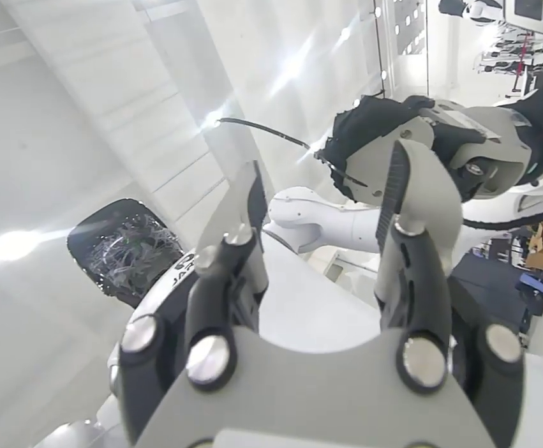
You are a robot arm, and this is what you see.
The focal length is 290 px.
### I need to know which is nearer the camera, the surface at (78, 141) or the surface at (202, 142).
That would be the surface at (78, 141).

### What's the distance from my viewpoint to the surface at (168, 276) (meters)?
It's 0.48 m away.

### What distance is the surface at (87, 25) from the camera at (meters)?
Maybe 3.47 m.

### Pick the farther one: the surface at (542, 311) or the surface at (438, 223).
The farther one is the surface at (542, 311).

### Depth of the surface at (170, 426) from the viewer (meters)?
About 0.06 m.

